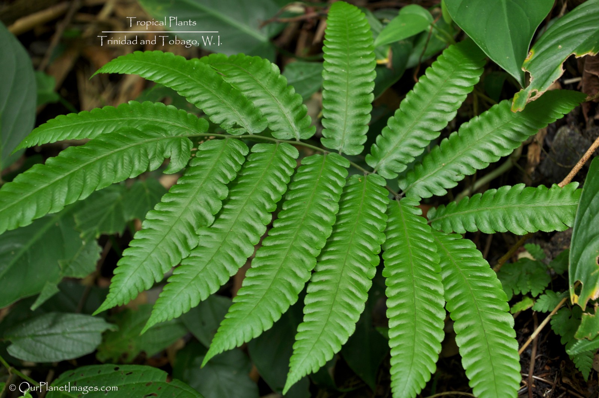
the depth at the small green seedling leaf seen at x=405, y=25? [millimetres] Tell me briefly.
Around 400 millimeters.

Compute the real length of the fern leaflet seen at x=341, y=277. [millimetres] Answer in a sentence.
It measures roughly 134 millimeters.

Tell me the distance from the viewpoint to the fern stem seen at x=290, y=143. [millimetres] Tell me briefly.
355 millimeters.

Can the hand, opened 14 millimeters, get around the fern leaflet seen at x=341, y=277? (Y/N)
N

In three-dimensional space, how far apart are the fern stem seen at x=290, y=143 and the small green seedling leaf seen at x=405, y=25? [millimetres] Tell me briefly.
132 millimeters or so.

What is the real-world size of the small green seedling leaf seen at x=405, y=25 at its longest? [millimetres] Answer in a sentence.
My estimate is 46 millimeters.

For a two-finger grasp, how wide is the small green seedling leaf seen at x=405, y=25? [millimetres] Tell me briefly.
Looks like 21 millimeters.

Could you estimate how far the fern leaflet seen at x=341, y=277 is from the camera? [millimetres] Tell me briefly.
Roughly 308 millimeters from the viewpoint.

